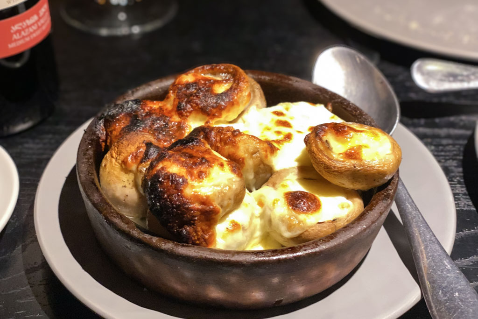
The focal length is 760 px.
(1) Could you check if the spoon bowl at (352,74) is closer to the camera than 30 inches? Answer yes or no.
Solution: Yes
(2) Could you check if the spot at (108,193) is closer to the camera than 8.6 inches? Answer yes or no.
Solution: No
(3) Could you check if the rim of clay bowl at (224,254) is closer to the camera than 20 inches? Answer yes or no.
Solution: Yes
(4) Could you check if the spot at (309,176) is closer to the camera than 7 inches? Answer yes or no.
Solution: No
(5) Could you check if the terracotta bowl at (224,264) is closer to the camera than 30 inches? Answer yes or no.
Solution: Yes
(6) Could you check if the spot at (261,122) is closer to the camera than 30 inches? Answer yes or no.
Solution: Yes
